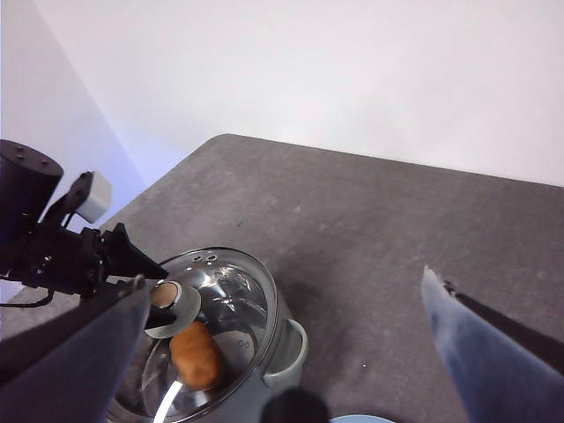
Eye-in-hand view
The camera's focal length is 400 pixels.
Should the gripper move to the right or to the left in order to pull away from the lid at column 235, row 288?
Right.
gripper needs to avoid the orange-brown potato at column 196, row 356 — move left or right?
Right.
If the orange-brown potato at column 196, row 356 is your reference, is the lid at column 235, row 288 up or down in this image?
Up.
